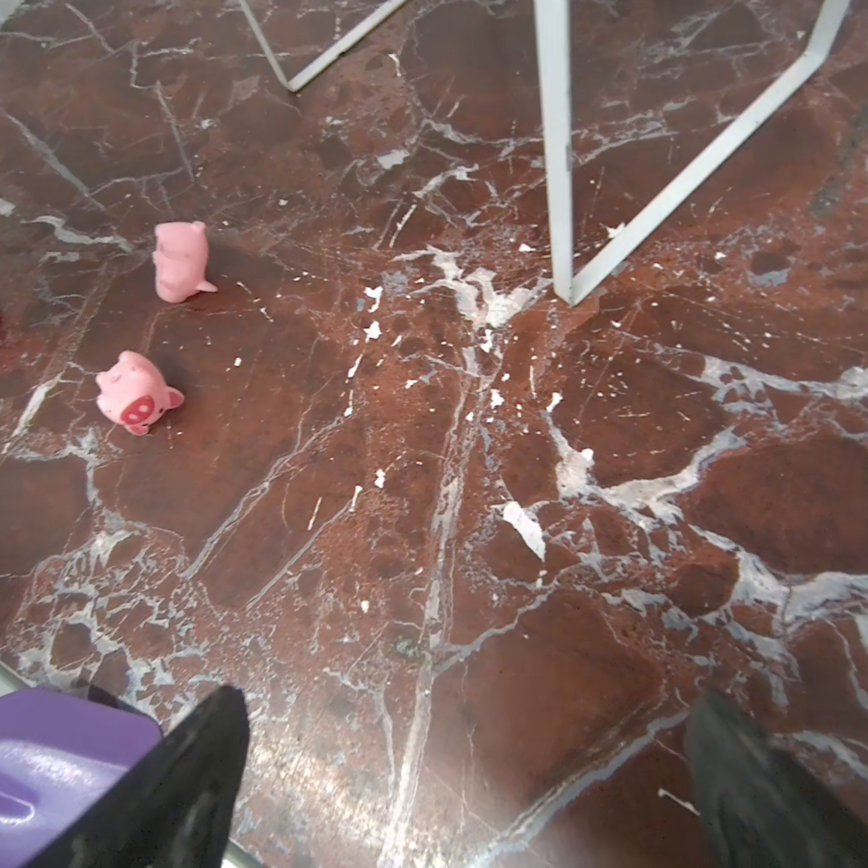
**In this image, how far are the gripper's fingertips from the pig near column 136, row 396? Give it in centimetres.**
Distance is 24.7 centimetres.

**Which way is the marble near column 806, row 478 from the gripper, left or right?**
Right, I think.

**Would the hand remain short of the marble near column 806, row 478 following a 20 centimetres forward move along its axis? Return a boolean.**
false

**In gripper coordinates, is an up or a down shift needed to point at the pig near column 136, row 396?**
Move down.

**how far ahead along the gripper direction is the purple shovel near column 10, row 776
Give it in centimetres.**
Something like 6.5 centimetres.

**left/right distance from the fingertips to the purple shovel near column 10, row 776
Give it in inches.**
Approximately 7.2 inches left.

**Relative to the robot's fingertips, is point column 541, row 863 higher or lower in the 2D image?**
In the 2D image, point column 541, row 863 appears lower than the robot's fingertips.

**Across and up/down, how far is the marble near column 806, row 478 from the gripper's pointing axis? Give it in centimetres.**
You'd move 14.4 centimetres right and 2.6 centimetres down.

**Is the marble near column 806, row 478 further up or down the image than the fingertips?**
In the image, the marble near column 806, row 478 appears further up.

